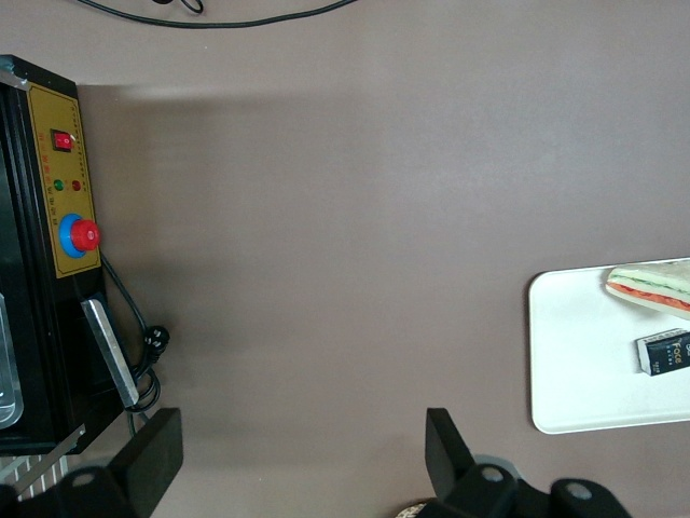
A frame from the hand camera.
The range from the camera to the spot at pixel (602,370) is 63 cm.
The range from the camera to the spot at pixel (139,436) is 12 cm.
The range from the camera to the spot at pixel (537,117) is 58 cm.
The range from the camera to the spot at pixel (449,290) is 61 cm.
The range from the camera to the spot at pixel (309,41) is 55 cm.
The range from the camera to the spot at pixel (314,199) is 58 cm.
